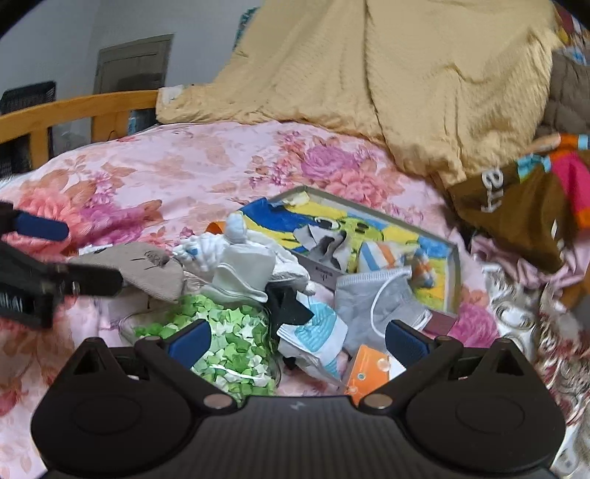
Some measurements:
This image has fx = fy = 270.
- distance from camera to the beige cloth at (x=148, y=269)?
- about 19.1 cm
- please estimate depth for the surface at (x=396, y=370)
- about 22.5 cm
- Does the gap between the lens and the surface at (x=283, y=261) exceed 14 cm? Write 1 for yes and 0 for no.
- 1
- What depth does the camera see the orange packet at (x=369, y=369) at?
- about 22.3 cm
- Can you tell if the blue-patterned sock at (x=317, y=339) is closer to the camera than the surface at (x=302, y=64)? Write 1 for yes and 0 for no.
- 1
